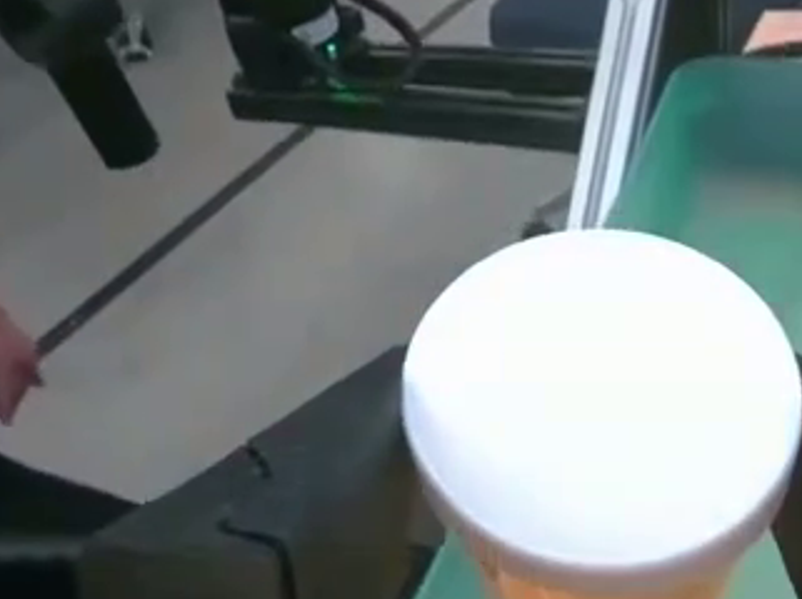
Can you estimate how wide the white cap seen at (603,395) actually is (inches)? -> roughly 1.6 in
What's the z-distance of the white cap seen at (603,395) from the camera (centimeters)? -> roughly 8.6 cm
